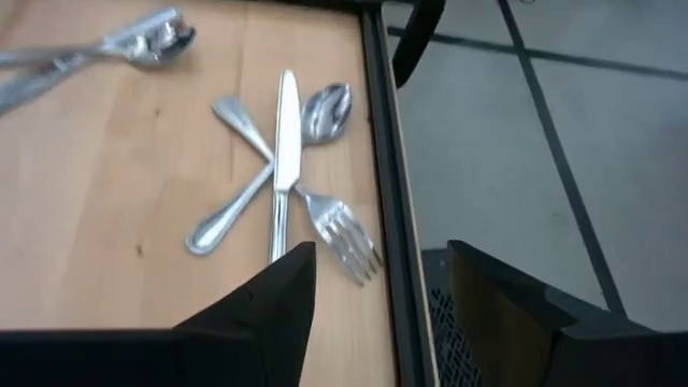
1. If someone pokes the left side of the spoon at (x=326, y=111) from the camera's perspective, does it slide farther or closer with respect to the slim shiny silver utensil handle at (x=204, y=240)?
farther
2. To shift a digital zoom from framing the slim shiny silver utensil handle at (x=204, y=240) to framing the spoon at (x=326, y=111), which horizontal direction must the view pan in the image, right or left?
right
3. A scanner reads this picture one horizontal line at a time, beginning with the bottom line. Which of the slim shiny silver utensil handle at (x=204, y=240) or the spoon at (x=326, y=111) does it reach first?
the slim shiny silver utensil handle
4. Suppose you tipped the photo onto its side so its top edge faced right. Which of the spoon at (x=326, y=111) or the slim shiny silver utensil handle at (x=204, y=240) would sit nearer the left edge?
the slim shiny silver utensil handle
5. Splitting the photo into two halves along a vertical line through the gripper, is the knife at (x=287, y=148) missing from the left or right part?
right
